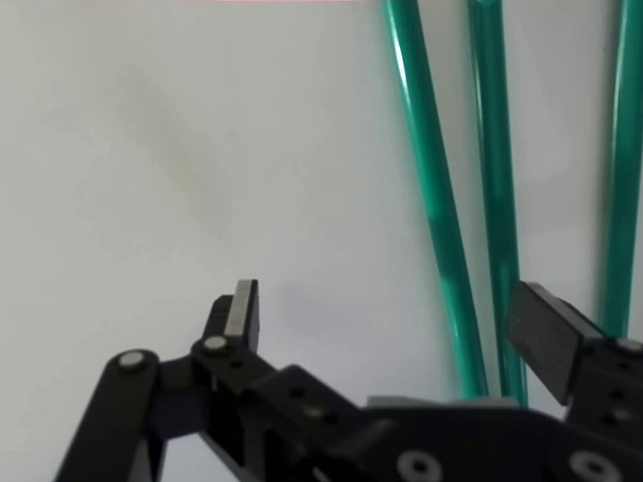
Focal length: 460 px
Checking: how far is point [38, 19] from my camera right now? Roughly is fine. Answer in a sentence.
Seen from the camera, point [38, 19] lies at a depth of 13 cm.
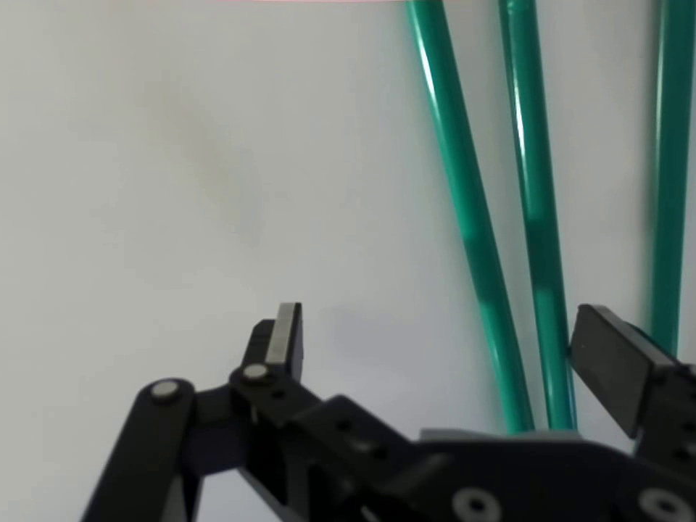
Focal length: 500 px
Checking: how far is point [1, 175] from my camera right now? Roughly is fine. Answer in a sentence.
Seen from the camera, point [1, 175] lies at a depth of 15 cm.
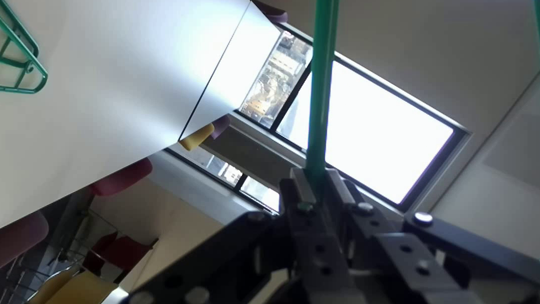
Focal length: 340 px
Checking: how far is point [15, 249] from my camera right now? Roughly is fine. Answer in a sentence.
Seen from the camera, point [15, 249] lies at a depth of 74 cm.
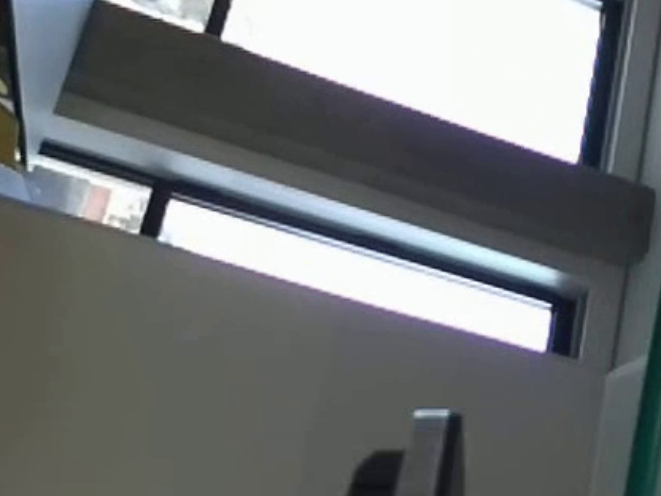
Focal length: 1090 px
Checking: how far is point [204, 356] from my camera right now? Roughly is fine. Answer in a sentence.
Seen from the camera, point [204, 356] lies at a depth of 390 cm.
